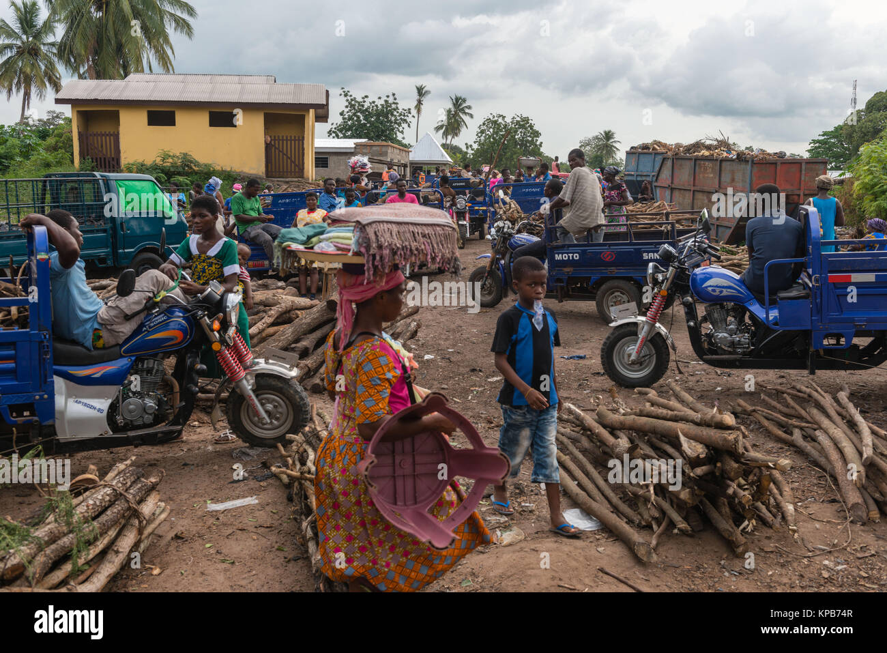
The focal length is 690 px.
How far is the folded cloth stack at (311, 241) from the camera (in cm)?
273.2
